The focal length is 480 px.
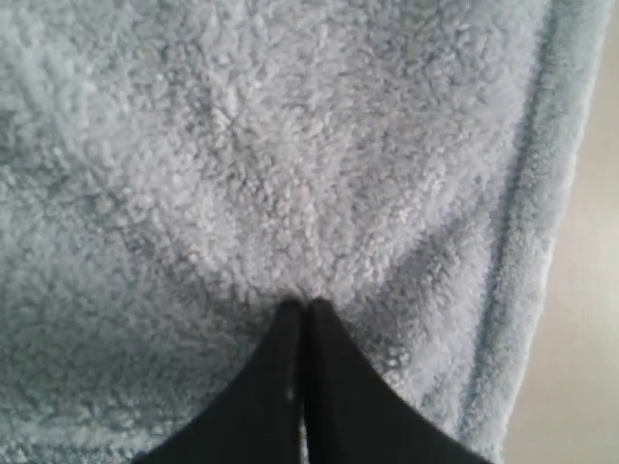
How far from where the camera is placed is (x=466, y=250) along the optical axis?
4.82 inches

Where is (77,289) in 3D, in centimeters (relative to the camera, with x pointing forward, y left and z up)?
(10.3, 4.9, -1.7)

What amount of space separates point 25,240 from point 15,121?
24 mm

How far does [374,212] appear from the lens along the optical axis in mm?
115

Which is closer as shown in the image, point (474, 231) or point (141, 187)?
point (141, 187)

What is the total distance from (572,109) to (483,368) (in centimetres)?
7.2

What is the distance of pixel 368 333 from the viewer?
0.120 metres

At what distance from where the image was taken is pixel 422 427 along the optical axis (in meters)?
0.068

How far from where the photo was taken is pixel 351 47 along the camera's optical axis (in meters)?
0.107

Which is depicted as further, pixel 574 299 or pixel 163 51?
pixel 574 299

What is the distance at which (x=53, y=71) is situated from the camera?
9.4 centimetres

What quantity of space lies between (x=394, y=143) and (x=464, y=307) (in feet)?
0.158

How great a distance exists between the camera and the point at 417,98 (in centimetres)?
11.2

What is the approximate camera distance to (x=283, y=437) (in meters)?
0.064

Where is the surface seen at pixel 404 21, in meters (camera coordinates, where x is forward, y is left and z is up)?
(0.108, -0.022, 0.043)

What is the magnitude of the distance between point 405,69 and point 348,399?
0.073 meters

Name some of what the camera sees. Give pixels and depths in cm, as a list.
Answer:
- towel [289, 144]: 10.7 cm
